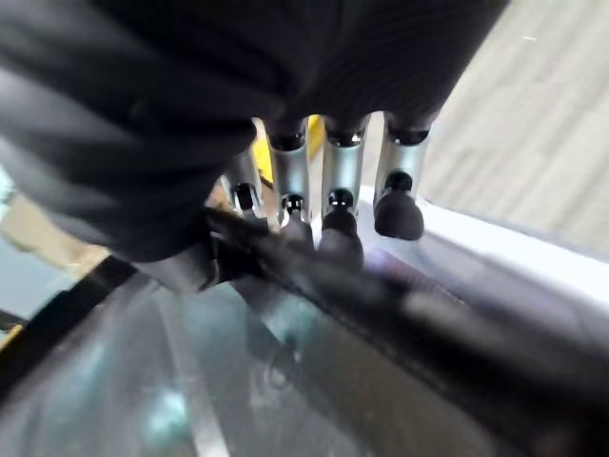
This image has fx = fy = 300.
lens-to-point (x=492, y=259) distance - 213 millimetres.
3D distance between point (x=492, y=259) and point (x=515, y=103) - 878 millimetres.
point (x=306, y=389) depth estimate - 140 millimetres.
